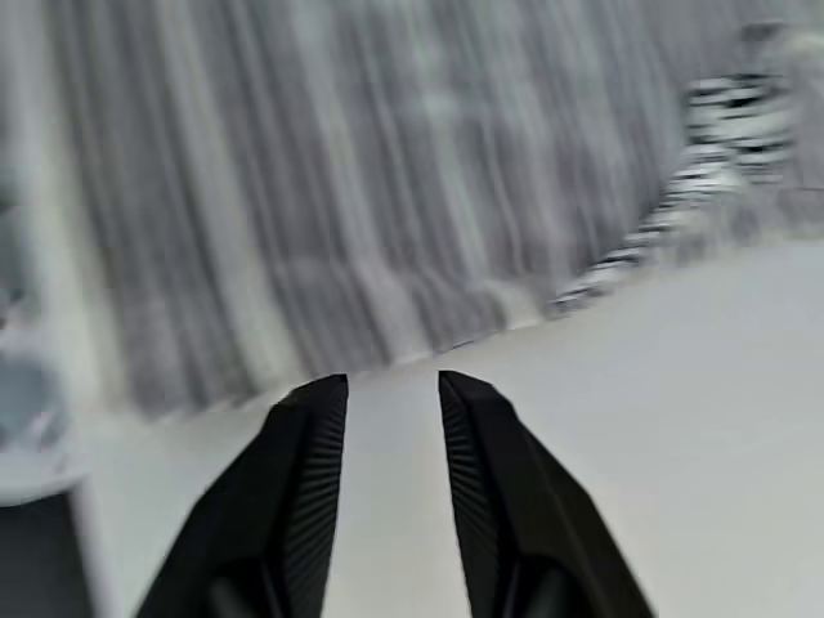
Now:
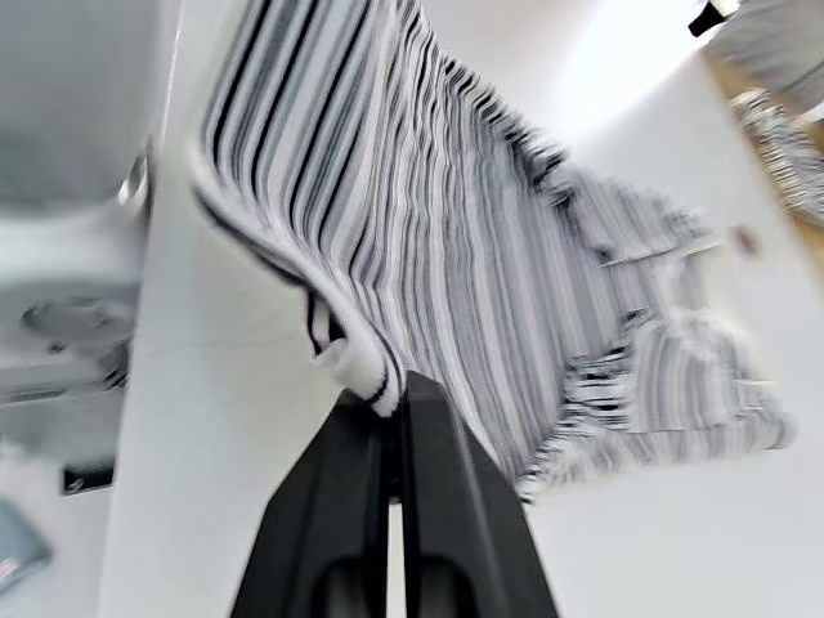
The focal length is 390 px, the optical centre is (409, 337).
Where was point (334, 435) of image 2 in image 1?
on the gripper
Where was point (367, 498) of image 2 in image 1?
on the gripper
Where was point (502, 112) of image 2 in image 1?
out of view
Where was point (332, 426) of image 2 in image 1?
on the gripper
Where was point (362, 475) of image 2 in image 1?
on the gripper
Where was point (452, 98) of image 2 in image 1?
out of view
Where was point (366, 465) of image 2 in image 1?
on the gripper
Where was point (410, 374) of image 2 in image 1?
on the gripper
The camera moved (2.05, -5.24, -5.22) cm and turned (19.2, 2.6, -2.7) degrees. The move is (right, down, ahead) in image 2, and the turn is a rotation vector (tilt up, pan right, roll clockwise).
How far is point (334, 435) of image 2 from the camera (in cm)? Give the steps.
In image 1: it moves with the camera, so can't triangulate
Depth by eye ≈ 6.9 cm
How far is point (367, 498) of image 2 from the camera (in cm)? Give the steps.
In image 1: it moves with the camera, so can't triangulate
Depth by eye ≈ 6.1 cm
